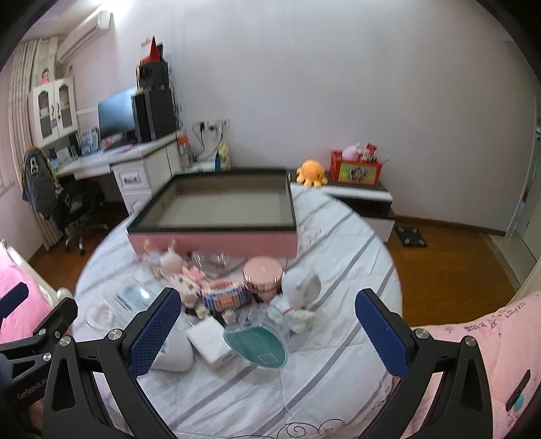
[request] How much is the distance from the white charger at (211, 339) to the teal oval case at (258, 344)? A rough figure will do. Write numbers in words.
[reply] six centimetres
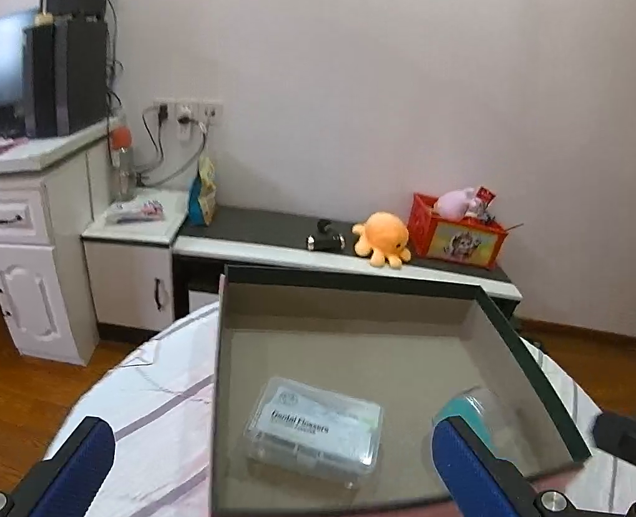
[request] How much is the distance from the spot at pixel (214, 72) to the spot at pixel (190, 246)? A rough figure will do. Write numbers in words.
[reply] sixty-two centimetres
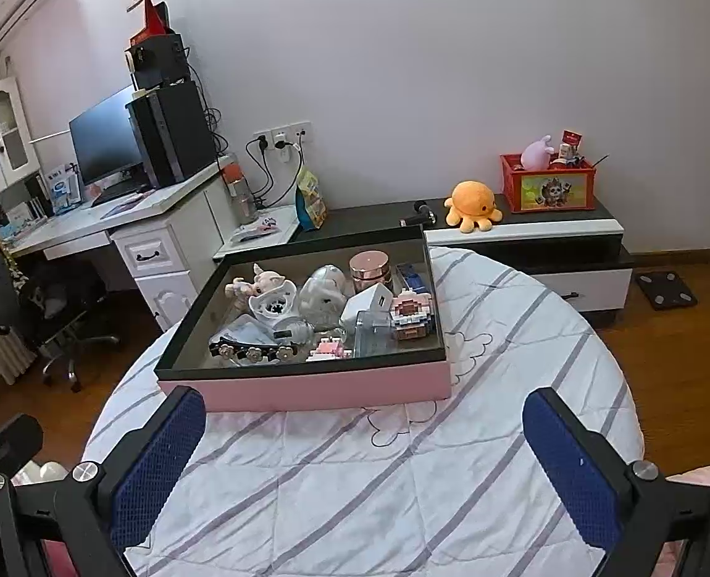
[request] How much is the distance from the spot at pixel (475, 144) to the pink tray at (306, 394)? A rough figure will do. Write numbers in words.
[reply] one hundred thirty-one centimetres
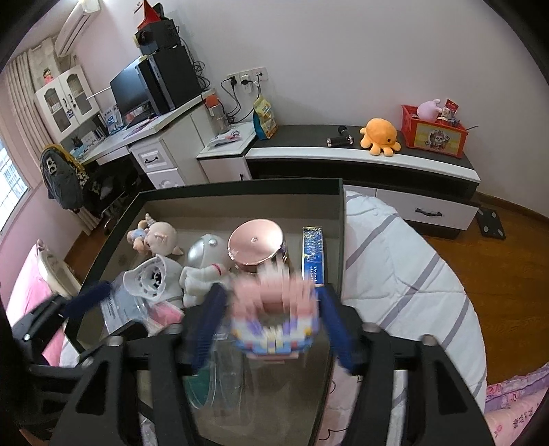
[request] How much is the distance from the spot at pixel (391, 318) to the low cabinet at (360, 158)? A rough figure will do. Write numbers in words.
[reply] eighty-one centimetres
